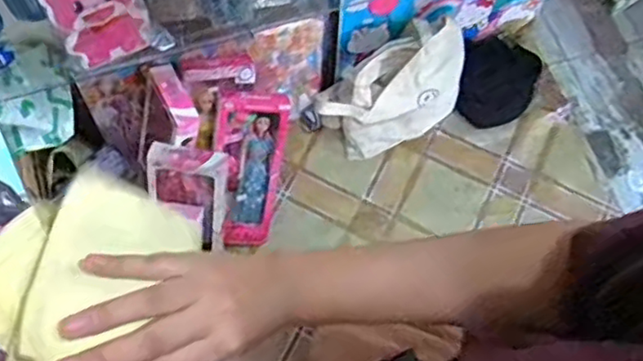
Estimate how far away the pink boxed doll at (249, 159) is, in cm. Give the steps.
Opposite edges: (255, 92), (235, 248)
True size ~ 32.1 cm
Apparent size = sqrt((255 - 235)**2 + (248 - 92)**2) = 157 px
Focal length ~ 660 px
Distance from the camera = focal length * true size / apparent size = 660 * 32.1 / 157 = 134.9 cm
